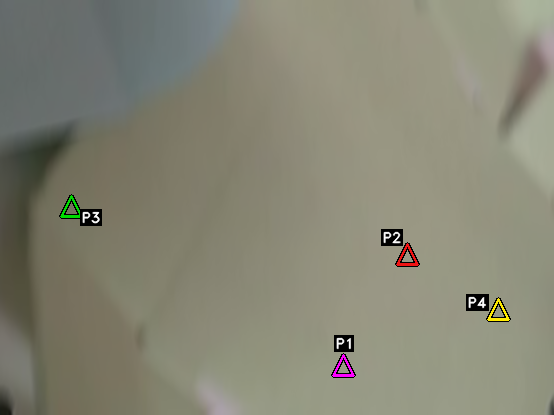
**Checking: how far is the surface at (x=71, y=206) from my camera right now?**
It's roughly 5.6 inches from the lens.

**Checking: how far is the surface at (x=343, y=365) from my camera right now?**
Somewhere near 7.9 inches.

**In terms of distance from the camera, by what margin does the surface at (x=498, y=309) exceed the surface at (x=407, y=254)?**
The surface at (x=498, y=309) is 1.6 inches farther back.

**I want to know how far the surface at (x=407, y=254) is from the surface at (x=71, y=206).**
I'd say 4.5 inches.

